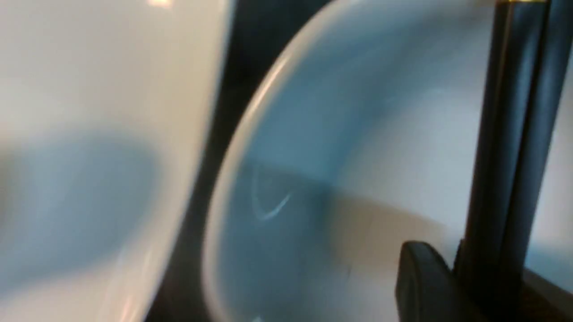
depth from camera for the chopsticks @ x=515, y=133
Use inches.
3.2 in

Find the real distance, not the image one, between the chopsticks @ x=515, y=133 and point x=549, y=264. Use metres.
0.077 m

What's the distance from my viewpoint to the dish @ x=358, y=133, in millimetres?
111 mm

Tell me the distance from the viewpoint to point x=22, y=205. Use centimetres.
12.5 cm

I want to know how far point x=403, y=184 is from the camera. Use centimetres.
12.0 cm

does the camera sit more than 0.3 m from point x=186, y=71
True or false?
false

